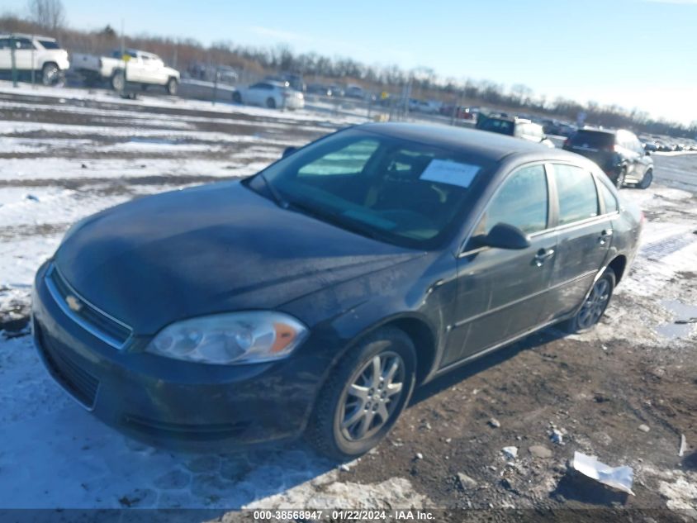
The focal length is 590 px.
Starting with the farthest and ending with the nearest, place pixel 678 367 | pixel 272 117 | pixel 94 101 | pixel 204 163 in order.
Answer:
pixel 272 117 > pixel 94 101 > pixel 204 163 > pixel 678 367

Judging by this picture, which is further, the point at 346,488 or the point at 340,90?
the point at 340,90

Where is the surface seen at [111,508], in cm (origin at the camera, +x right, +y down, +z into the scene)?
(-105, 109, 259)

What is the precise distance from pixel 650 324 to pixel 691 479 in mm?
2690

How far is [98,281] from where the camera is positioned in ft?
9.15

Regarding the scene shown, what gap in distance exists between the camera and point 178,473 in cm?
287

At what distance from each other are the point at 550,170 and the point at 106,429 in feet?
10.9

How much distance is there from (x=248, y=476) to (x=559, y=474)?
175 cm

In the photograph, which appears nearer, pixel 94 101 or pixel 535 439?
pixel 535 439

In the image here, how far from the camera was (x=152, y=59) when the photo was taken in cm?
2824

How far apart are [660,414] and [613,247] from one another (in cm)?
145

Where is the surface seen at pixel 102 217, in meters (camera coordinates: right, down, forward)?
(-1.47, -0.26, 3.50)

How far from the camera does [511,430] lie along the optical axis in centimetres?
370

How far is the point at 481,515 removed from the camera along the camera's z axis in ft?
9.61

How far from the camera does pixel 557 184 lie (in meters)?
4.25

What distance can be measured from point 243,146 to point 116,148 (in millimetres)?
3299

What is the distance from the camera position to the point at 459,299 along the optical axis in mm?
3354

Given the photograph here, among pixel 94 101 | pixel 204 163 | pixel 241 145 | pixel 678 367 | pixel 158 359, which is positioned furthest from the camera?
pixel 94 101

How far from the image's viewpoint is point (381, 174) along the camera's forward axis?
3.96m

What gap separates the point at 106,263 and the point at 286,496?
1437 mm

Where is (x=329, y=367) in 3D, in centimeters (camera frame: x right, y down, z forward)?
(-9, 49, 273)

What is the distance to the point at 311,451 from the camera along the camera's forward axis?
10.4 ft

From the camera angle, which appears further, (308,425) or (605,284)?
(605,284)
